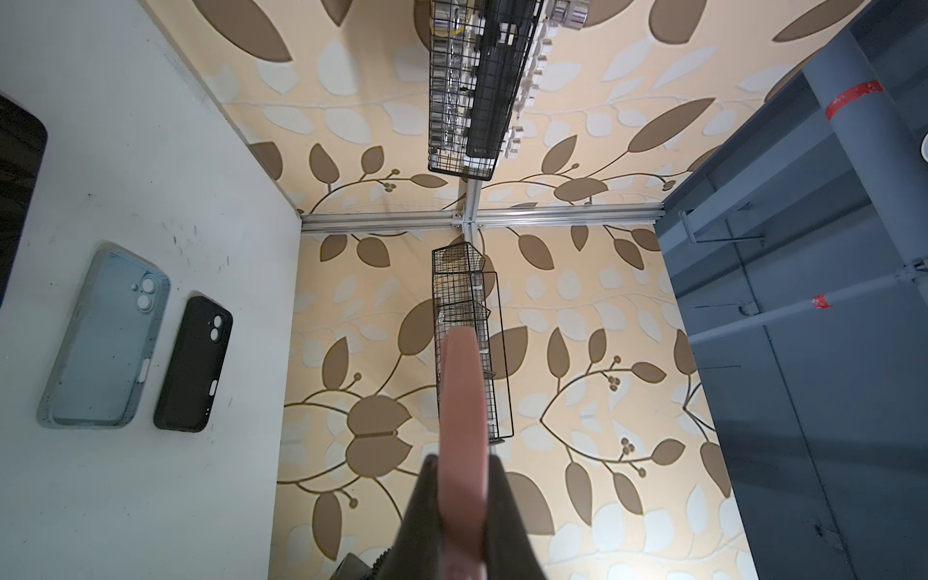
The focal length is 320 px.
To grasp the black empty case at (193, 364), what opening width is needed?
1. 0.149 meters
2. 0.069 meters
2

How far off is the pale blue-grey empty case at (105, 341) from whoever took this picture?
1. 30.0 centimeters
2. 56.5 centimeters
1

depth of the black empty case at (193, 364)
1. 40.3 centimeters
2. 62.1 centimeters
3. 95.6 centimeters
1

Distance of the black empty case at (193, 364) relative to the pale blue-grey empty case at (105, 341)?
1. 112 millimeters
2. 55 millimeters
1

